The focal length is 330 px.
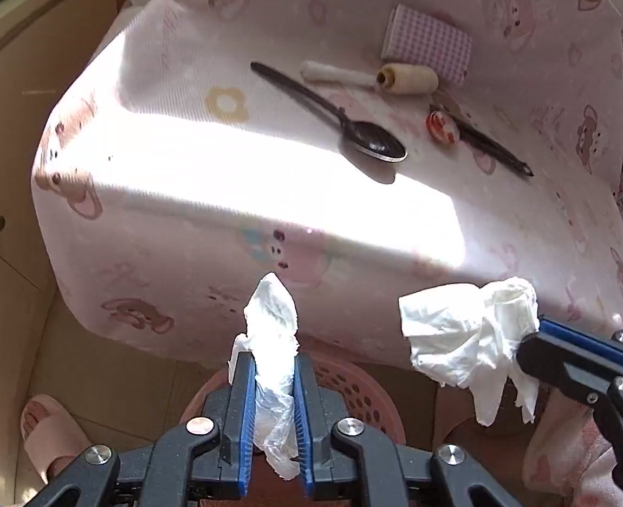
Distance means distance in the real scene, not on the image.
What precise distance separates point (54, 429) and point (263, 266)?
451 millimetres

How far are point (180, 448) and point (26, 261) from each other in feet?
1.52

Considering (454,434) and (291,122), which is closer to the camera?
(291,122)

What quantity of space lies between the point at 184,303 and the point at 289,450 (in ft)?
0.63

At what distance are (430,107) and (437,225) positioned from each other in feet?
0.38

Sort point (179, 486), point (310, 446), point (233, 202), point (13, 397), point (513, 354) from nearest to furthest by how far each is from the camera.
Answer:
point (179, 486) < point (310, 446) < point (513, 354) < point (233, 202) < point (13, 397)

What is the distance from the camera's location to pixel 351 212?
0.515 feet

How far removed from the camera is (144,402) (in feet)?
1.43

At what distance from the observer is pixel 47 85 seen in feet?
0.97

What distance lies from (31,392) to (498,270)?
64.1 centimetres

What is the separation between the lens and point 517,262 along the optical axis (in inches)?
7.07

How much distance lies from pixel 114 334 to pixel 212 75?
273mm

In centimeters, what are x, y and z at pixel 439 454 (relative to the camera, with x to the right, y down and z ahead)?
(3.3, 4.8, 6.6)

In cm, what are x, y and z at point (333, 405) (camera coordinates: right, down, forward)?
(0.7, 4.4, 9.1)

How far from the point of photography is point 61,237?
161 millimetres

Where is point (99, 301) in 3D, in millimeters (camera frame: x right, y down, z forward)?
(-176, 38, 236)

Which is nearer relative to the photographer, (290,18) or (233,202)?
(233,202)

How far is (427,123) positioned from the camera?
207 millimetres

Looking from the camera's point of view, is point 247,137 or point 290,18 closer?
point 247,137

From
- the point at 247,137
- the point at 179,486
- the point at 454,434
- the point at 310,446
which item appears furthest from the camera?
the point at 454,434

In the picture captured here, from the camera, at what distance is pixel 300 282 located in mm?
186

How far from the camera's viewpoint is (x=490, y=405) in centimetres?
11.9

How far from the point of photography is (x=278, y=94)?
18.6 centimetres
